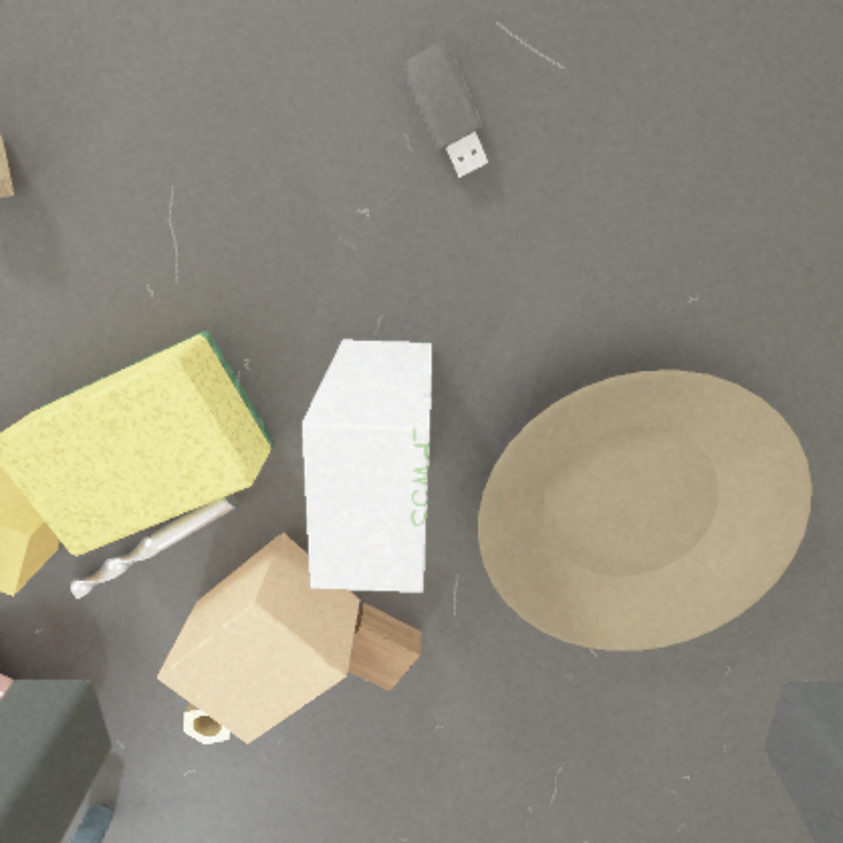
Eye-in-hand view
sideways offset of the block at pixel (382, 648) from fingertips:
Left by 24mm
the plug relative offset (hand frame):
Right by 4mm / up by 84mm / forward by 192mm
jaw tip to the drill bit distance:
258mm
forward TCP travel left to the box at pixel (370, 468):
111mm
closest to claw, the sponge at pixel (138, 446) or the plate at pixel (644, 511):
The sponge
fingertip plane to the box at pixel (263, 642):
149mm
